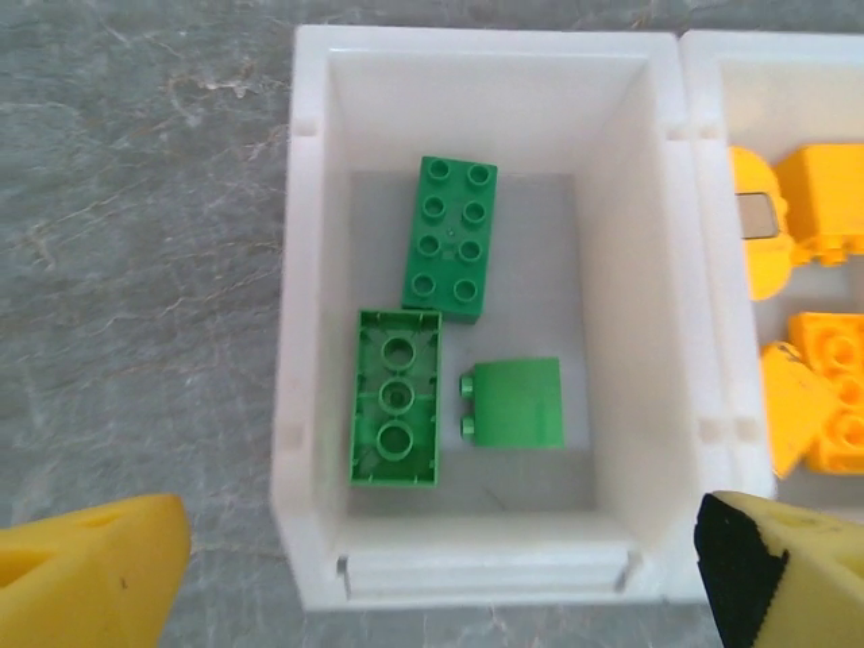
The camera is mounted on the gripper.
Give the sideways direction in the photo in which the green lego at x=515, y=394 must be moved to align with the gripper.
left

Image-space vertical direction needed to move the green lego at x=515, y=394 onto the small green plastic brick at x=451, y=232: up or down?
up

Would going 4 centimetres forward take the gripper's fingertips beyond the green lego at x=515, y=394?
no

